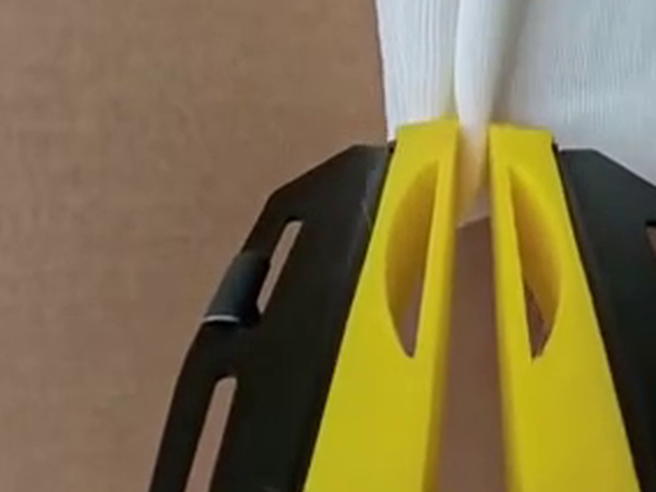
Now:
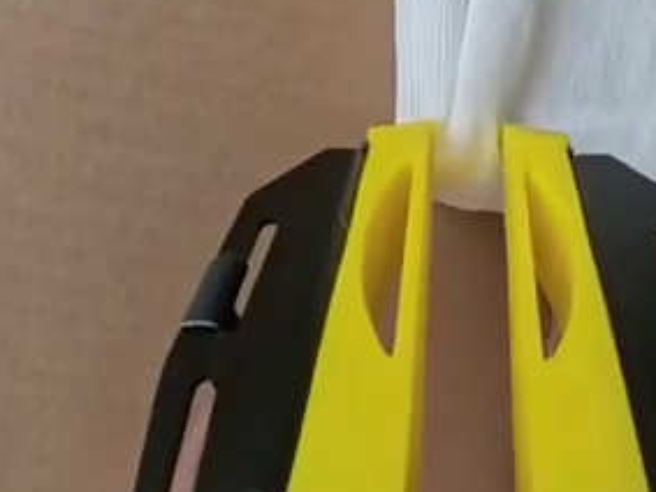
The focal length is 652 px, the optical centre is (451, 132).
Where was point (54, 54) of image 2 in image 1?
[5, 101]
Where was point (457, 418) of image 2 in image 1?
[471, 403]
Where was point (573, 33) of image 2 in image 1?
[565, 2]
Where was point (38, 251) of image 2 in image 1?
[27, 315]
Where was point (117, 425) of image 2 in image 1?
[139, 470]
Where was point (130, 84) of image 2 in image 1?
[95, 121]
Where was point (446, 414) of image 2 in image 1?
[459, 401]
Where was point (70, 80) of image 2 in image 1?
[28, 127]
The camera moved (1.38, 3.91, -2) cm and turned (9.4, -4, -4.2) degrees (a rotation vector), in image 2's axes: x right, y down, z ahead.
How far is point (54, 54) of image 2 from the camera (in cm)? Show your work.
Same point in image 1: (5, 101)
Lens distortion: too large to triangulate
Estimated depth ≈ 21.4 cm
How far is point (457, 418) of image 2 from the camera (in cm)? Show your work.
Same point in image 1: (471, 403)
Lens distortion: too large to triangulate
Estimated depth ≈ 27.4 cm
